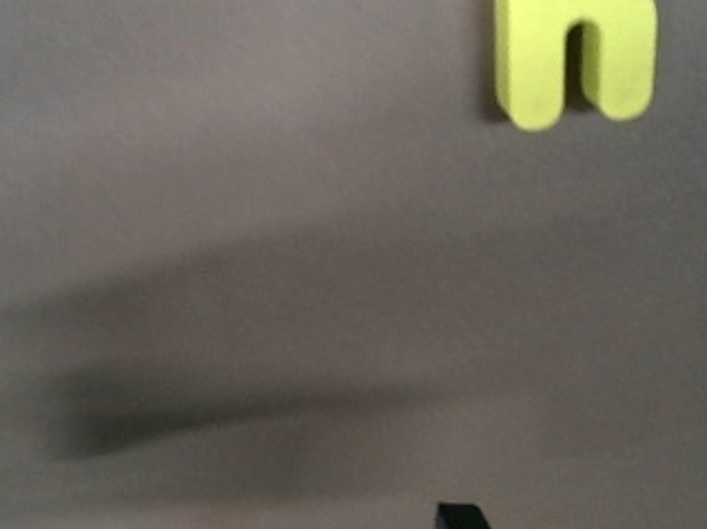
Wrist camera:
For this image, determine the depth of point <539, 310>.
[a] 23.1 in [b] 12.5 in [c] 3.7 in [d] 6.8 in
[d] 6.8 in

what depth is point <218, 52> at
[a] 11.5 in [b] 16.6 in [c] 5.5 in [d] 8.0 in
[c] 5.5 in

Estimate how far from the lens point <60, 496> is.
[a] 4.0 in [b] 7.1 in
[b] 7.1 in

Could you check which is nearer to the camera, point <612, 344> or point <579, 74>?
[a] point <579, 74> [b] point <612, 344>
[a] point <579, 74>

Less than 4 in from the camera: is that where point <382, 472> is?
[a] No [b] Yes
[a] No

Point <60, 496> to point <612, 344>, how far?
[a] 2.6 in [b] 1.5 in [c] 4.6 in [d] 8.2 in
[c] 4.6 in

Range to point <568, 304>?
[a] 6.8 in [b] 12.0 in
[a] 6.8 in

Find the distance between point <579, 74> and point <218, 52>.
[a] 1.2 in [b] 2.4 in
[b] 2.4 in

